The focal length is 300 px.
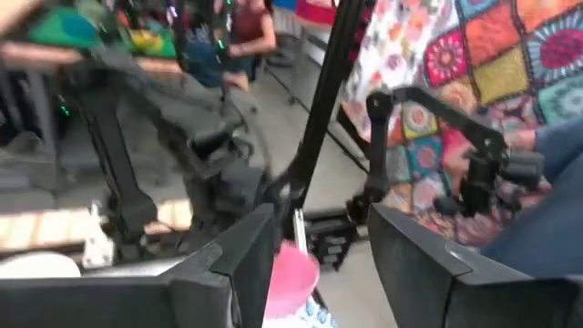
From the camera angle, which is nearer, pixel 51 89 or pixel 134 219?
pixel 134 219

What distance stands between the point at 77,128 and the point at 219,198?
236.4 centimetres

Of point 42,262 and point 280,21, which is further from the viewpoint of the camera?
point 280,21

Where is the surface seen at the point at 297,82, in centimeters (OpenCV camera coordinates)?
(4.3, -119.3, 417.7)

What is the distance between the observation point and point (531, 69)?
1.786m

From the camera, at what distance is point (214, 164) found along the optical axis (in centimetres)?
37.5

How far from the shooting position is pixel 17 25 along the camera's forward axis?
4.977ft

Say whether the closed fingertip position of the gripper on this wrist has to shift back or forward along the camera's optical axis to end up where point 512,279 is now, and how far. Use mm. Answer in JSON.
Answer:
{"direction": "back", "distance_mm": 53}

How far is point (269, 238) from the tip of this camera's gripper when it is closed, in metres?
0.025

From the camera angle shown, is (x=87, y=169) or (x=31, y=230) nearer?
(x=31, y=230)

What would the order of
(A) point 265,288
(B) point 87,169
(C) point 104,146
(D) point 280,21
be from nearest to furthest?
(A) point 265,288 < (C) point 104,146 < (B) point 87,169 < (D) point 280,21

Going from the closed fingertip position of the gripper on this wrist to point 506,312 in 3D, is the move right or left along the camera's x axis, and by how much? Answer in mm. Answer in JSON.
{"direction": "right", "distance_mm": 23}

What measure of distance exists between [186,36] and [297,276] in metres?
1.908

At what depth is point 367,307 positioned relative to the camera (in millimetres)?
1651

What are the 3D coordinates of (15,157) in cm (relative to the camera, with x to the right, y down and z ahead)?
(-173.8, -6.0, 181.6)

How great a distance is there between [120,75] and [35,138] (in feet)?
7.218

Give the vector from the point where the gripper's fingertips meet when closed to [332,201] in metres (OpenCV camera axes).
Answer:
(0.299, 0.262, 2.263)

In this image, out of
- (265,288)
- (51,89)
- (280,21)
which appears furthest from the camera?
(280,21)

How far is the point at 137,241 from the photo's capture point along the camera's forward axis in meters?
0.614

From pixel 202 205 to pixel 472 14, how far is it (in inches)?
98.48

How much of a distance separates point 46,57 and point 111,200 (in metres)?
1.256

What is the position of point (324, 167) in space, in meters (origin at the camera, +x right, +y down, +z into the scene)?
(0.286, 0.004, 2.787)

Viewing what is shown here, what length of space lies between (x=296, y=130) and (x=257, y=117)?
47.0 cm

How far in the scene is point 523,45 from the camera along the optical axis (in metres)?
1.832

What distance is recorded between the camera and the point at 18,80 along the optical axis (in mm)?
1888

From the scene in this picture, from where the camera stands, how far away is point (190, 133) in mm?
362

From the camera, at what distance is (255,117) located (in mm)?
3316
